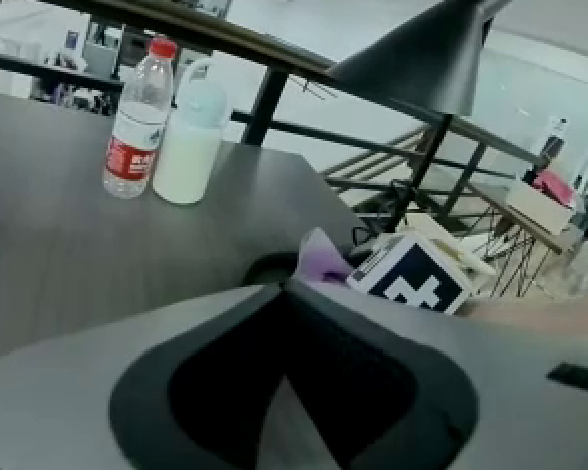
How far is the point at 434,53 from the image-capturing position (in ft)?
0.701

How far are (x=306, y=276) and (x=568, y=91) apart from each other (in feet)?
17.082

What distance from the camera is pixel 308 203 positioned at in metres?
0.620

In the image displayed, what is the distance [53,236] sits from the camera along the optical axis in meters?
0.305

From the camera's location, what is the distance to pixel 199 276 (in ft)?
1.220

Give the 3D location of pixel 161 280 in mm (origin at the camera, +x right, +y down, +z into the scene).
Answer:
(-149, 57, 342)

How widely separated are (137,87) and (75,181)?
0.581ft

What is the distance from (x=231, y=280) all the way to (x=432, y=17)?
1.214 feet

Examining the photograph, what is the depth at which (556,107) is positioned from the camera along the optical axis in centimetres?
334.3

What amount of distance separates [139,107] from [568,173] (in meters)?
5.152

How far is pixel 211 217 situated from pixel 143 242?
120mm

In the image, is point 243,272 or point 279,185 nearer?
point 243,272

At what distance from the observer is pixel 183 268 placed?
369mm

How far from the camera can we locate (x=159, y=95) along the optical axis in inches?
13.06

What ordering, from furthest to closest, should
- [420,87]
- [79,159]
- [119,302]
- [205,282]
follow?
1. [79,159]
2. [205,282]
3. [119,302]
4. [420,87]

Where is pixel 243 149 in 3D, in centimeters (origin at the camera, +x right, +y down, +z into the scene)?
(-12.2, -20.1, 70.2)

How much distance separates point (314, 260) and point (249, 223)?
0.492 feet

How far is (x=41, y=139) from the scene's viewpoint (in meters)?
0.397

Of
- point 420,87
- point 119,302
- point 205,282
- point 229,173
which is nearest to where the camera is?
point 420,87

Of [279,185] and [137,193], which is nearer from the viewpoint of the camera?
[137,193]

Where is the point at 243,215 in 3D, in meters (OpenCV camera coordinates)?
(-0.082, -0.030, 0.501)

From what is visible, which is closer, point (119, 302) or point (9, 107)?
point (119, 302)

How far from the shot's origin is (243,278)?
38.3cm
